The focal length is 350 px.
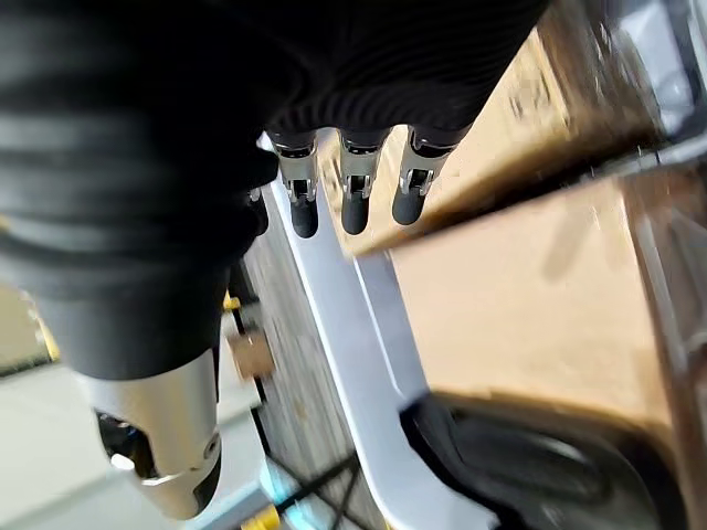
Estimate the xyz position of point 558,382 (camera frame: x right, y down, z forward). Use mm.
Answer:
(181, 83, 285)

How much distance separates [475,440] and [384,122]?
0.35 metres

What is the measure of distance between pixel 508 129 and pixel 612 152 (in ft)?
0.32

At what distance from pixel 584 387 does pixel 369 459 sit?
0.27m

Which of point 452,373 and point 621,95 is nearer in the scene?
point 621,95

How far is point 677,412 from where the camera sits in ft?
0.75

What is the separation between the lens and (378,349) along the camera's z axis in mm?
457

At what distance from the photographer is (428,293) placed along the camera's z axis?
382mm

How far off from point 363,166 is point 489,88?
0.07 metres

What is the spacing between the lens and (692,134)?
0.838 ft

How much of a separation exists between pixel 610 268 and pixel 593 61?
0.469ft

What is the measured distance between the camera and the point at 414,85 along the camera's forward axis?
0.239 ft

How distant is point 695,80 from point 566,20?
10.9 centimetres

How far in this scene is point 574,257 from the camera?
10.06 inches

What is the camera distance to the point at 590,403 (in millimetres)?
267

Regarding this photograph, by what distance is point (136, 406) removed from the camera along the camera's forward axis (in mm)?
64

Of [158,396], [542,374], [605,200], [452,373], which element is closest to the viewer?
[158,396]

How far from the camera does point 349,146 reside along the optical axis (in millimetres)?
130

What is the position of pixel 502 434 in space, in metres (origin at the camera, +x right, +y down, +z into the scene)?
(0.149, 0.138, 0.315)

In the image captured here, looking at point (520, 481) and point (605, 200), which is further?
point (520, 481)

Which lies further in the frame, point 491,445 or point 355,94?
point 491,445

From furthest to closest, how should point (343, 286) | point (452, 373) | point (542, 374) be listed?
point (343, 286), point (452, 373), point (542, 374)

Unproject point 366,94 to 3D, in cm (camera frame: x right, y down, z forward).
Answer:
(0.6, -3.9, 7.3)
